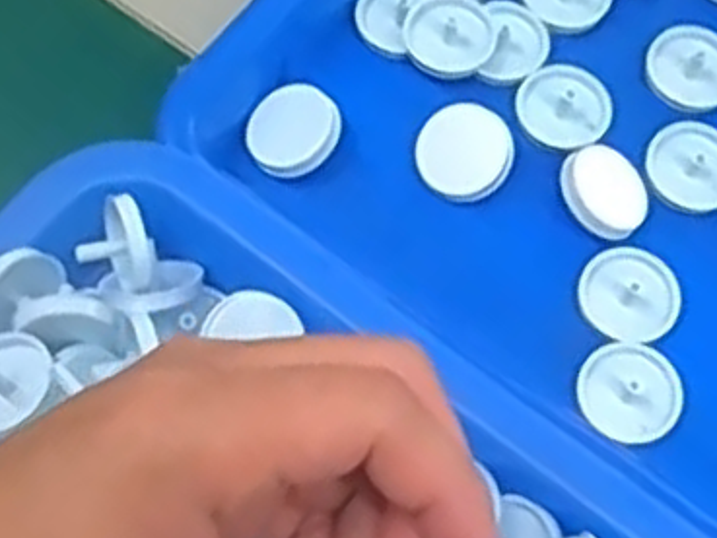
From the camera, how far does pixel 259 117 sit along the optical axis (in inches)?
15.89

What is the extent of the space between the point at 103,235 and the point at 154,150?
3.0cm

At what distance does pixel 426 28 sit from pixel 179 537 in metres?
0.242

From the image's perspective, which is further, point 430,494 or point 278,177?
point 278,177

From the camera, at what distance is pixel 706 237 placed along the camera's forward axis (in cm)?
39.9

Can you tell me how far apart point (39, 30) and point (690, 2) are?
0.749 ft

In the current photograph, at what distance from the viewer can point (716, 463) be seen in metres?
0.370

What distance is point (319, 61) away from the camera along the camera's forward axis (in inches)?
16.32

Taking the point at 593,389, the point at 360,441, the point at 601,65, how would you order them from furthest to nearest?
the point at 601,65, the point at 593,389, the point at 360,441

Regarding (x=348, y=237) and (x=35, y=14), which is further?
(x=35, y=14)

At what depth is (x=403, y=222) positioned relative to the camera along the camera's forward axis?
0.395 meters

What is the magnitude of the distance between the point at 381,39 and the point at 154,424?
0.762 feet

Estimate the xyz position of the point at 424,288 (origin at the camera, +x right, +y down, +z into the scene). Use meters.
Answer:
(0.021, 0.006, 0.387)

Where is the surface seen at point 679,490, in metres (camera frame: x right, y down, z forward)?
(0.095, 0.066, 0.365)

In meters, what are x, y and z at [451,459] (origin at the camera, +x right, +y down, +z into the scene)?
(0.017, 0.035, 0.227)

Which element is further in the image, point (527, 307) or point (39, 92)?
point (39, 92)

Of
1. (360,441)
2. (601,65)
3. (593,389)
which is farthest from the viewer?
(601,65)

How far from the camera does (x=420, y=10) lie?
1.371 feet

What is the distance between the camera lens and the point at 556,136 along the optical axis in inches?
16.03

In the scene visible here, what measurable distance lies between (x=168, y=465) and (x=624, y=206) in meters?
0.220

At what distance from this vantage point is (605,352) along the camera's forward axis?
37.9 centimetres

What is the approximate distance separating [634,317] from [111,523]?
21.4 centimetres

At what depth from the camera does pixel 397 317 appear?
0.381m
